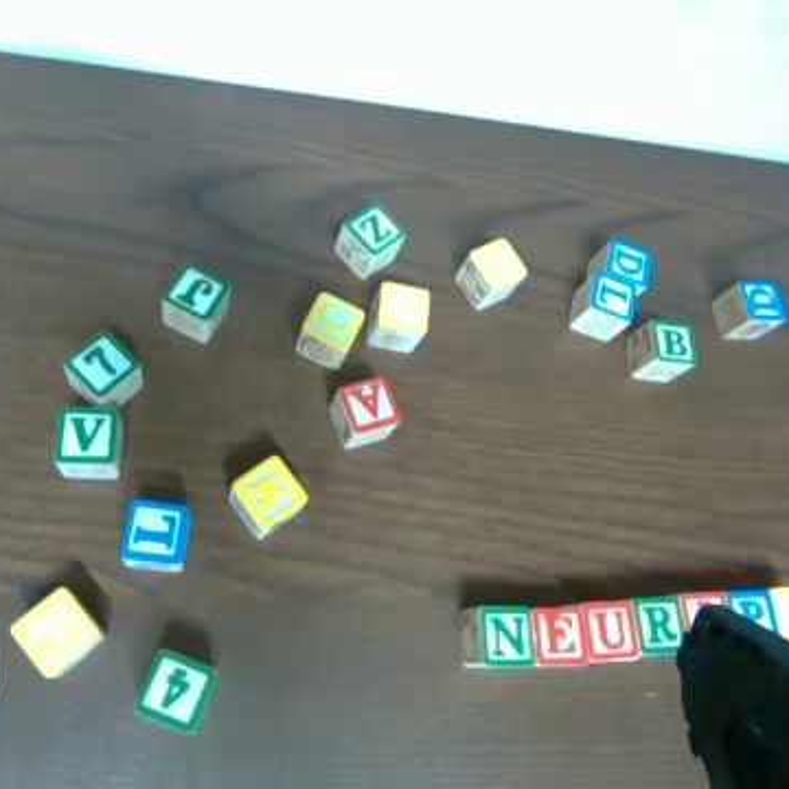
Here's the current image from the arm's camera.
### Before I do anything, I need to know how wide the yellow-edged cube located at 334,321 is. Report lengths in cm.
3.0

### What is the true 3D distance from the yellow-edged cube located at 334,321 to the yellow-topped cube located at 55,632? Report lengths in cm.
21.9

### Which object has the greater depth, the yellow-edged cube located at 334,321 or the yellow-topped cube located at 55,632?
yellow-edged cube

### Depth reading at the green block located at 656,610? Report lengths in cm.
39.1

